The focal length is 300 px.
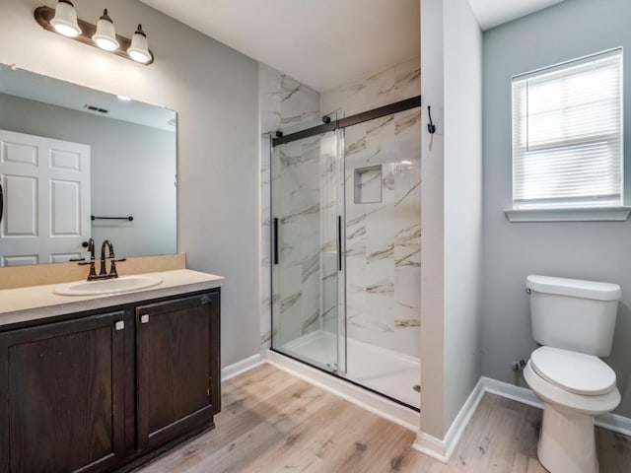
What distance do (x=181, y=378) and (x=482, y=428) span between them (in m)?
1.76

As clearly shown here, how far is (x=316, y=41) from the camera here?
226 centimetres

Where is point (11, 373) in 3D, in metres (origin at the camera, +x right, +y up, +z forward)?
(-1.11, -0.50, 1.10)

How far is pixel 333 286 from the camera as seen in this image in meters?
2.48

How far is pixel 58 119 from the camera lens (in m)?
1.64

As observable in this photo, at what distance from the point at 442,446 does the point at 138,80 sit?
9.00ft

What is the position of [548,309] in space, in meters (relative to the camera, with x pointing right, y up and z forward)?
(1.41, -0.44, 1.81)

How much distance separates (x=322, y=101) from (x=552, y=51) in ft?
6.30

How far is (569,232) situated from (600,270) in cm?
27

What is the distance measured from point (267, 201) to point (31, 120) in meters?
1.55

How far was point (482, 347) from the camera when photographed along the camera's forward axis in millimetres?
2217

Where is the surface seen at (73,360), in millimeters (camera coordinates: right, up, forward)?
(-1002, -512, 1243)

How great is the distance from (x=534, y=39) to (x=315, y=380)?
280 centimetres

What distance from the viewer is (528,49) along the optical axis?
6.49 ft

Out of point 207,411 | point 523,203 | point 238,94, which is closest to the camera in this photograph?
point 207,411

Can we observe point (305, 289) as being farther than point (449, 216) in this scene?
Yes

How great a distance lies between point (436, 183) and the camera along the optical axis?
152 cm

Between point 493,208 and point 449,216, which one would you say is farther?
point 493,208

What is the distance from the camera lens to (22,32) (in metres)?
1.49

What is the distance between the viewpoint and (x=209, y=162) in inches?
88.4

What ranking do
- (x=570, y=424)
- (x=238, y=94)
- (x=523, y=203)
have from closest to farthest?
(x=570, y=424) → (x=523, y=203) → (x=238, y=94)

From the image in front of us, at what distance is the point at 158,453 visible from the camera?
157 centimetres
